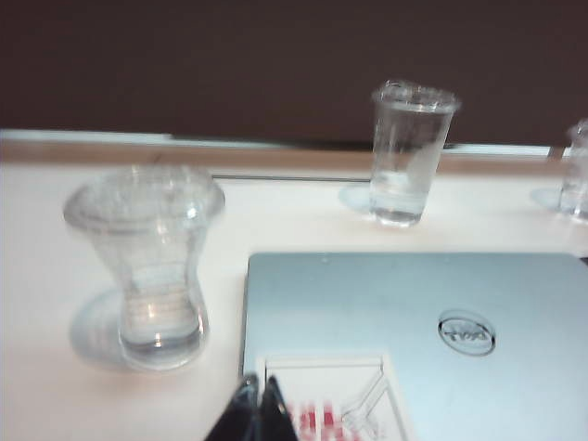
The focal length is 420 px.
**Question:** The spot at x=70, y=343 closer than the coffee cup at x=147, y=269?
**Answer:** nope

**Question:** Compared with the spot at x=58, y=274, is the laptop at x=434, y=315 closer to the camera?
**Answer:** yep

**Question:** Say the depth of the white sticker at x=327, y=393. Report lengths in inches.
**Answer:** 10.2

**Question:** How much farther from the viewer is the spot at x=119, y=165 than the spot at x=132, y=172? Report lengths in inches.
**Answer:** 13.3

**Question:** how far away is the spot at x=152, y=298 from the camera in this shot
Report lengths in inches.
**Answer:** 10.5

